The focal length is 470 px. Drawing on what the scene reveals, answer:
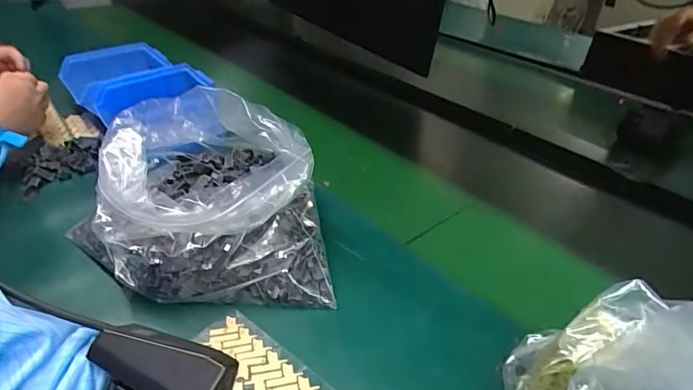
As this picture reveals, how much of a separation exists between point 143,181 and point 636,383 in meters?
0.365

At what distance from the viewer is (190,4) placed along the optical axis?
48.84 inches

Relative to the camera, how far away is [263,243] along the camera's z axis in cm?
40.5

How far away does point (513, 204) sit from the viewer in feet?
2.004

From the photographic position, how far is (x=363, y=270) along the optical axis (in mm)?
432

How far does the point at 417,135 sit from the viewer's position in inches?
29.48

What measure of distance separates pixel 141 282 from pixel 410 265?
23.3cm

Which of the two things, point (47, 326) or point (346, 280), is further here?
point (346, 280)

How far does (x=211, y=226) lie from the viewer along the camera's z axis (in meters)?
0.369

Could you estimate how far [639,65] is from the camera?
2.656ft

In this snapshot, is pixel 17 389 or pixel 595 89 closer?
pixel 17 389

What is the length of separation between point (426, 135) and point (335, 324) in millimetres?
421

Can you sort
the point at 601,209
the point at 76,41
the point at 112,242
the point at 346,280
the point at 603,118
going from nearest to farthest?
the point at 112,242, the point at 346,280, the point at 601,209, the point at 603,118, the point at 76,41

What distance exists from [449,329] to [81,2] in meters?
1.178

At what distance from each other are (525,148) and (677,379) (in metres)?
0.470

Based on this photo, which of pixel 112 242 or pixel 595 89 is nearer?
pixel 112 242

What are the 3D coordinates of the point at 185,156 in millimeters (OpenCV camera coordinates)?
(-158, -38, 459)

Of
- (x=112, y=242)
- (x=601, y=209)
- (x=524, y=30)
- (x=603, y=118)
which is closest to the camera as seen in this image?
(x=112, y=242)

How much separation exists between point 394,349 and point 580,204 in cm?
34.7

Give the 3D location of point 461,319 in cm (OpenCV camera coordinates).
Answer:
(9.4, 10.2, 38.3)

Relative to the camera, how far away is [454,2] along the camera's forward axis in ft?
4.528

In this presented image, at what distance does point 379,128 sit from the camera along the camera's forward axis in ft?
2.581

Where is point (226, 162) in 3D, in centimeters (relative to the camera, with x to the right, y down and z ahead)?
(-11.9, -3.3, 46.5)
